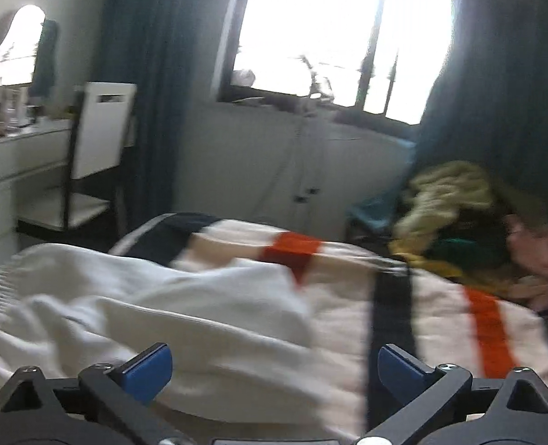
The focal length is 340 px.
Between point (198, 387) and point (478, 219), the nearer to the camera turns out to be point (198, 387).
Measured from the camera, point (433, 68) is 158 centimeters away.
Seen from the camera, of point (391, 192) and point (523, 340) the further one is point (391, 192).
